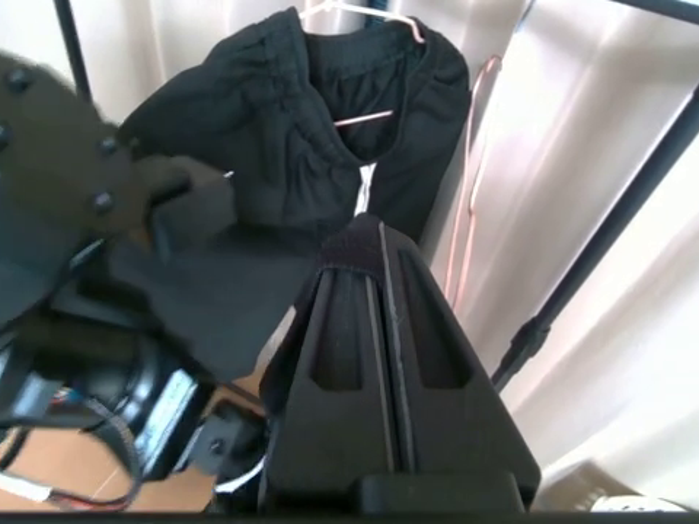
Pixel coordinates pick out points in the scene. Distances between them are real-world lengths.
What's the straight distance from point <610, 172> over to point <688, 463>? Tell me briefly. Somewhere around 0.630 metres.
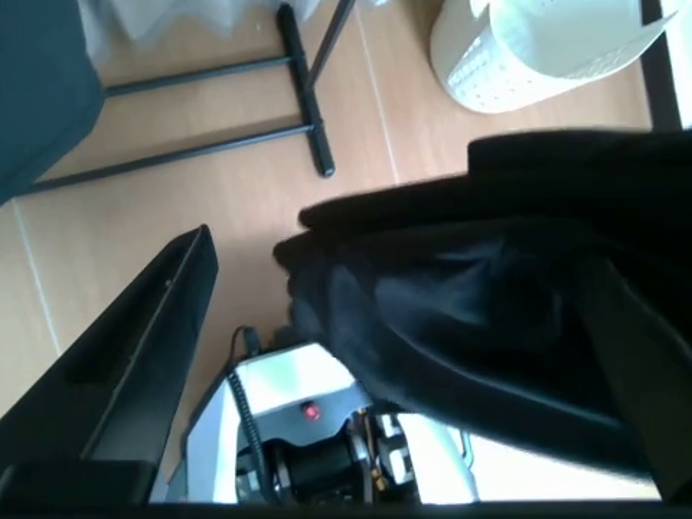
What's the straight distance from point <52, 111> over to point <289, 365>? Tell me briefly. Somewhere around 0.585 metres.
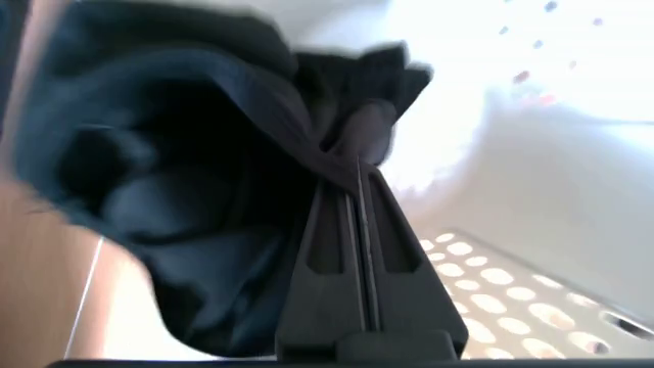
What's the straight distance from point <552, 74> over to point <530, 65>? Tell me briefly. Somewhere around 0.032 metres.
